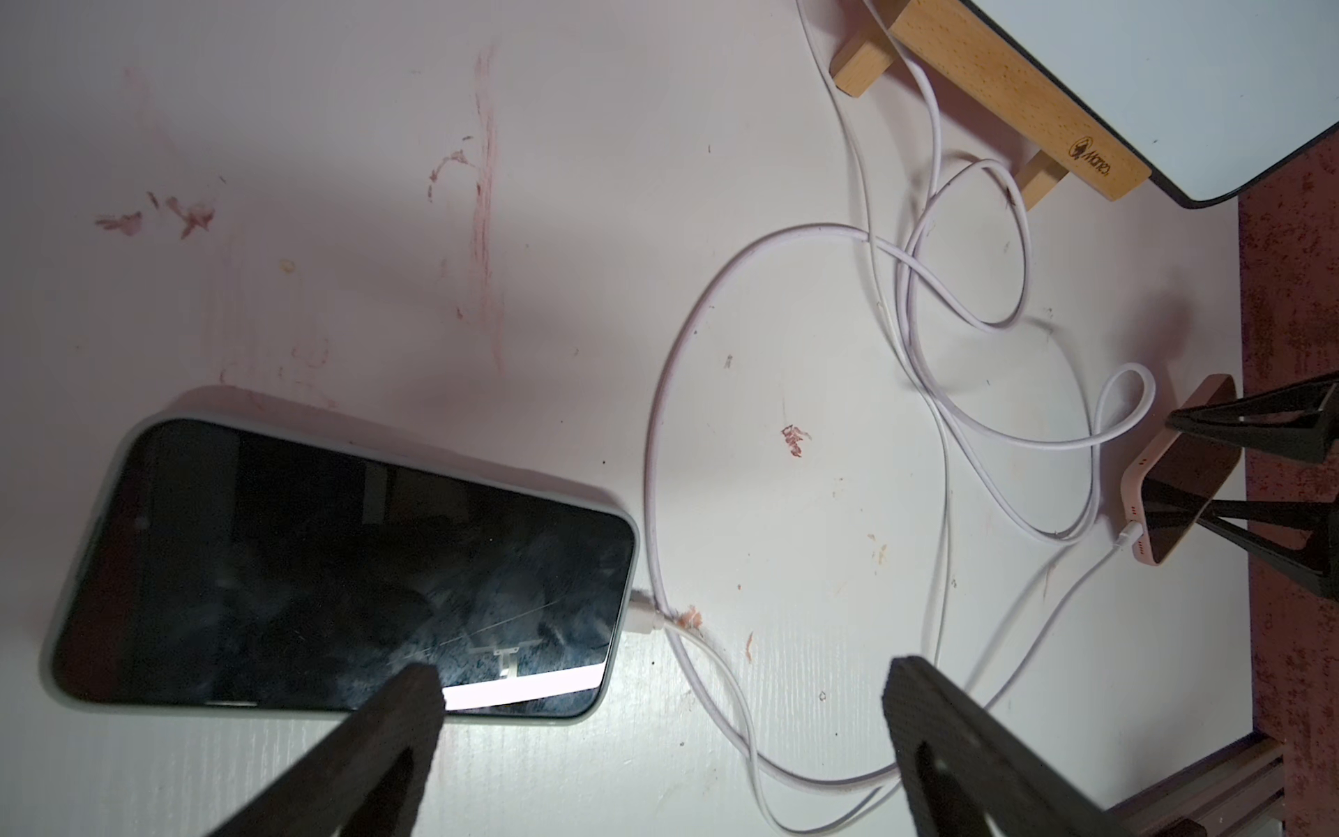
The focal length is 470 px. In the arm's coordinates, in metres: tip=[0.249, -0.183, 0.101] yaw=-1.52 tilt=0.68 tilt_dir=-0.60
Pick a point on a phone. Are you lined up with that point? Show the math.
Phone: at (290, 565)
Spot straight below the gripper: (566, 577)
Error right in the picture ≈ -0.080 m
Error up in the picture ≈ 0.013 m
Picture right, in the arm's axes = (cos(yaw), sin(yaw)) = (cos(-1.52), sin(-1.52)) = (0.051, -0.999)
Picture up, in the arm's axes = (-sin(yaw), cos(yaw)) = (0.999, 0.051)
Move = error right × picture right + error up × picture up = -0.080 × (0.051, -0.999) + 0.013 × (0.999, 0.051) = (0.009, 0.081) m
Goal = tip + move = (0.249, -0.183) + (0.009, 0.081) = (0.258, -0.102) m
Distance to move = √(0.009² + 0.081²) = 0.081 m
Lined up (within 0.02 m)? 0.081 ≥ 0.02, so no
